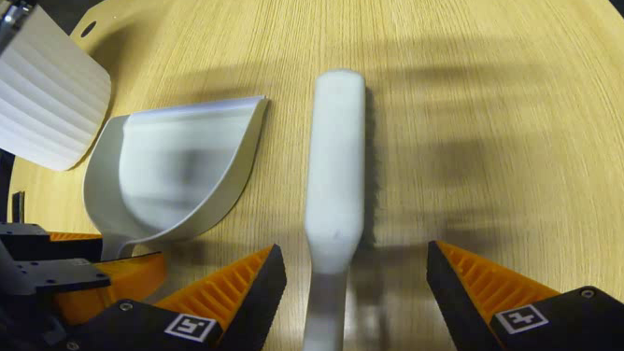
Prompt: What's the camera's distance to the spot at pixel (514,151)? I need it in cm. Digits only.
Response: 16.2

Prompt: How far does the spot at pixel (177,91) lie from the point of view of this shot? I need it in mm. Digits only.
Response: 261

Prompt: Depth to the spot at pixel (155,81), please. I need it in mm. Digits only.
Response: 276

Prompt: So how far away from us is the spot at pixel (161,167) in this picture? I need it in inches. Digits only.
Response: 9.9

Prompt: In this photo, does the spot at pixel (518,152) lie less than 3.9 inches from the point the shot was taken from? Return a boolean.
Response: False

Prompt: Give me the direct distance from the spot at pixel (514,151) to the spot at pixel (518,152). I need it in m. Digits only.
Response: 0.003

